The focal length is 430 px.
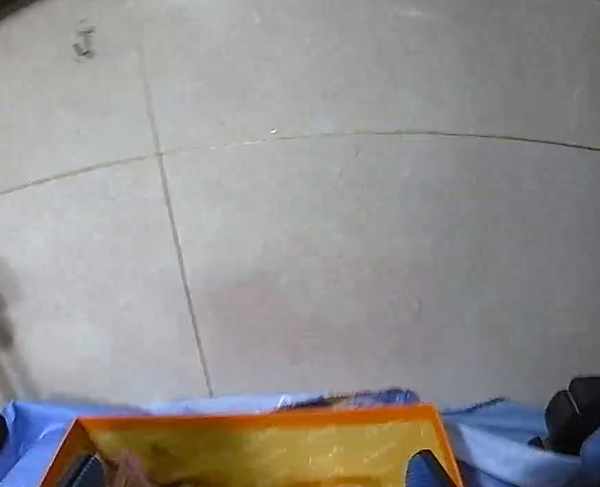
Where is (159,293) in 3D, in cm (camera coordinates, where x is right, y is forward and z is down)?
(-14.9, 43.7, 5.0)

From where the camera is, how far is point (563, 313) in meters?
0.394

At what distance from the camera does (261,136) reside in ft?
1.221

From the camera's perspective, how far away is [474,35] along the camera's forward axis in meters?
0.321

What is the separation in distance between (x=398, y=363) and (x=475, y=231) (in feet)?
0.534

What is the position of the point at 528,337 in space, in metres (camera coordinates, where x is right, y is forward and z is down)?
(0.249, 0.408, 0.087)

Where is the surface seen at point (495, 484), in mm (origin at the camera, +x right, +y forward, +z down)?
(203, 345, 225)

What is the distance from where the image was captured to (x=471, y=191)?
0.368 meters

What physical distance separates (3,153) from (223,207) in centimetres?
26.7

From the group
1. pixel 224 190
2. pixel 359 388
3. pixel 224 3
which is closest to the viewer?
pixel 224 3

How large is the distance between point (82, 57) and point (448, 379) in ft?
1.660

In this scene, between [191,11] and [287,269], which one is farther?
[287,269]

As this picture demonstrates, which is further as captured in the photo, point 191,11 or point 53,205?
point 53,205

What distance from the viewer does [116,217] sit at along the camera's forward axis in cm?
41.2

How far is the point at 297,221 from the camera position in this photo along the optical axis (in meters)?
0.396

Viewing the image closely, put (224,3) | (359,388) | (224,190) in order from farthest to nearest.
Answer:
(359,388), (224,190), (224,3)

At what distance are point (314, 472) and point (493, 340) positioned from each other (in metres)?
0.231

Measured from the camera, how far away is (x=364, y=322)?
423mm

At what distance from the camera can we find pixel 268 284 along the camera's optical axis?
1.381ft

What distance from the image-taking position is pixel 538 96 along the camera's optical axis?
1.085 ft

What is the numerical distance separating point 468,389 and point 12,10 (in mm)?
654

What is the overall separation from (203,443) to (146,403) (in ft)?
0.589

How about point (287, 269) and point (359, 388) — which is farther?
point (359, 388)
